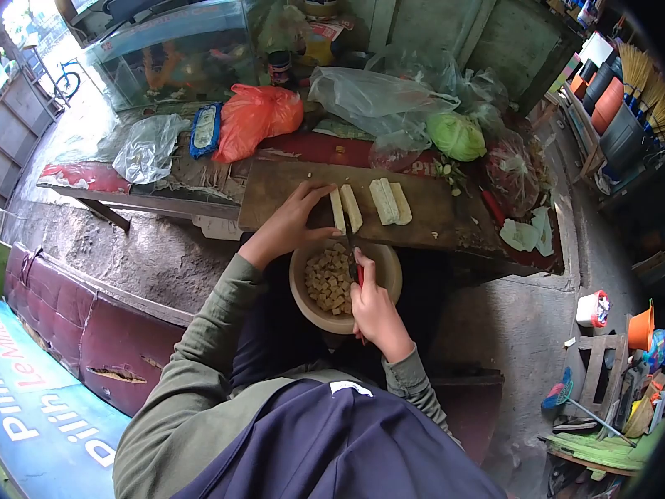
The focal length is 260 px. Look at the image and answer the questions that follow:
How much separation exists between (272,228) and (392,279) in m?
0.25

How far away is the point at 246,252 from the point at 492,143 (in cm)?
61.9

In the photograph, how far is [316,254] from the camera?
0.58m

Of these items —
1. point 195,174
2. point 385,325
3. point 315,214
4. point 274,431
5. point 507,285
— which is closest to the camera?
point 274,431

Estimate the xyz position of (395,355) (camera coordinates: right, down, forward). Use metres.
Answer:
(0.093, 0.151, 0.337)

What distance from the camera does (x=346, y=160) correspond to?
1.763 ft

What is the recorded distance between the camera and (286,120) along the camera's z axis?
0.47 metres

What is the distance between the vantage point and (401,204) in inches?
18.37

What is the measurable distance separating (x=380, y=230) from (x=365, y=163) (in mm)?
176

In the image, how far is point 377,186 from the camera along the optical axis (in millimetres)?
452

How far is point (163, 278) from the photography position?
3.507 feet

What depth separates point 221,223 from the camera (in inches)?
36.85

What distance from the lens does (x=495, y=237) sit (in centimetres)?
52.0

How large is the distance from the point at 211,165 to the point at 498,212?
67.3 cm

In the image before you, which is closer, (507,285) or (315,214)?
(315,214)

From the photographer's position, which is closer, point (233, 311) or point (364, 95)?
point (233, 311)

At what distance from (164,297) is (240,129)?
3.287 ft

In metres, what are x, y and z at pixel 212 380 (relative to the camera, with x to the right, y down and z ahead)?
(-0.162, 0.180, 0.289)

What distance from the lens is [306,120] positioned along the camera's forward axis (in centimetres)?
54.6

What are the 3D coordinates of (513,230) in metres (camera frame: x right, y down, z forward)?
(0.429, -0.045, 0.492)

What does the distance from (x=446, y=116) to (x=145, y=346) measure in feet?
3.50

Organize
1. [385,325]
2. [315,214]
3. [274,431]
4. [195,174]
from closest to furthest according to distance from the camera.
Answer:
[274,431], [385,325], [315,214], [195,174]
